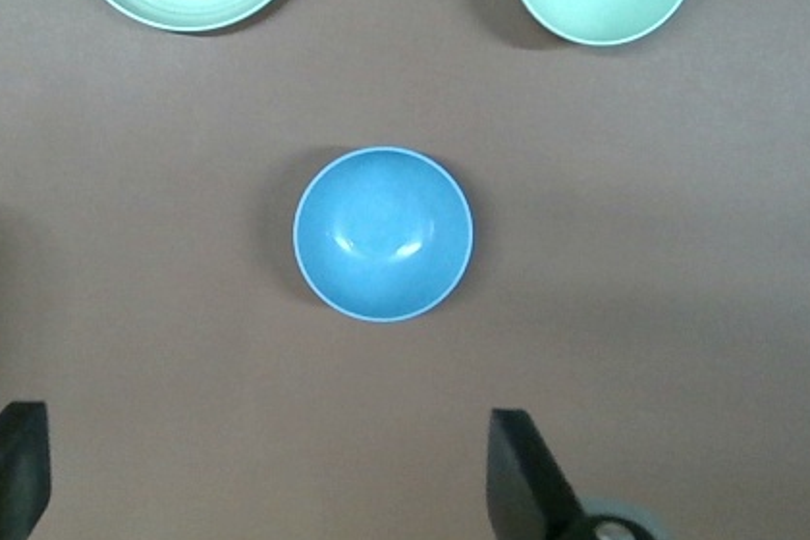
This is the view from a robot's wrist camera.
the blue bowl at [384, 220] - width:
13.9 centimeters.
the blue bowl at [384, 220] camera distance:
61.5 centimeters.
